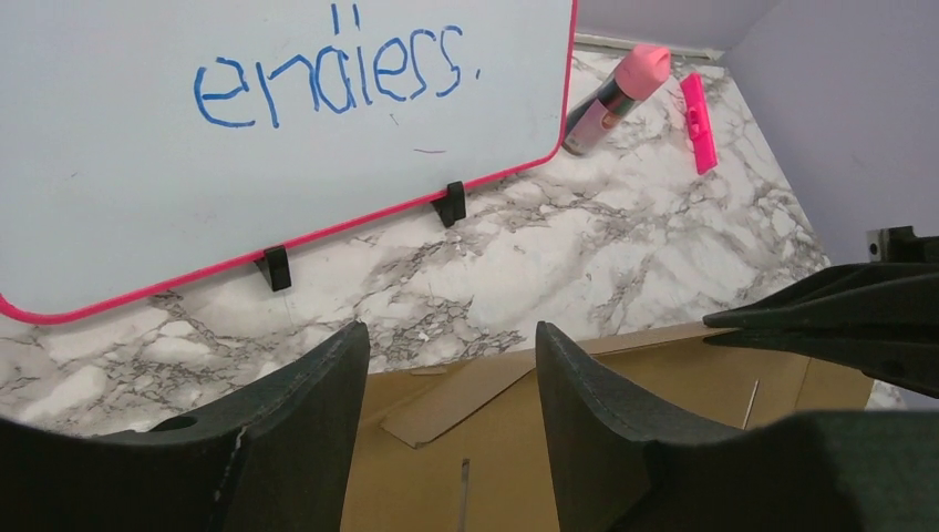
In normalised coordinates running from -1 at the right edge to +1 at the left edge, is the pink-capped bottle located at 637,78's horizontal coordinate positive or negative? Negative.
Which image direction, left or right, takes a centred tool toward the pink-capped bottle located at 637,78? Right.
After a pan to centre the whiteboard located at 223,124 that goes twice as far as needed, on which side of centre does the whiteboard located at 223,124 end up, right or left? Right.
